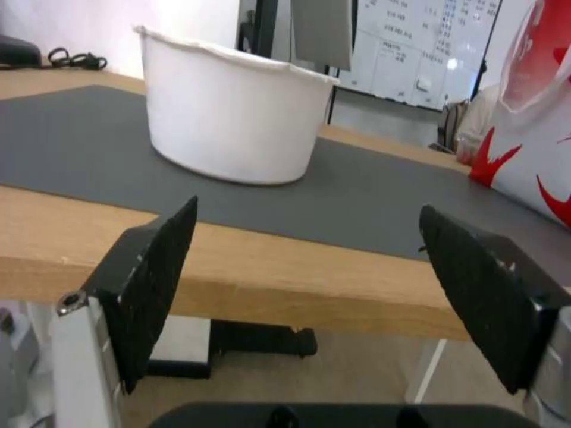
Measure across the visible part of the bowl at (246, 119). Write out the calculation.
True size ≈ 18.3 cm
Endpoints: (145, 93), (317, 137)
Size in the image = √((317 − 145)² + (137 − 93)²) = 178 px
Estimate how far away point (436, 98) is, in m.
2.909
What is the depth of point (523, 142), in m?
0.488
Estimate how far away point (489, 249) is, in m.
0.091
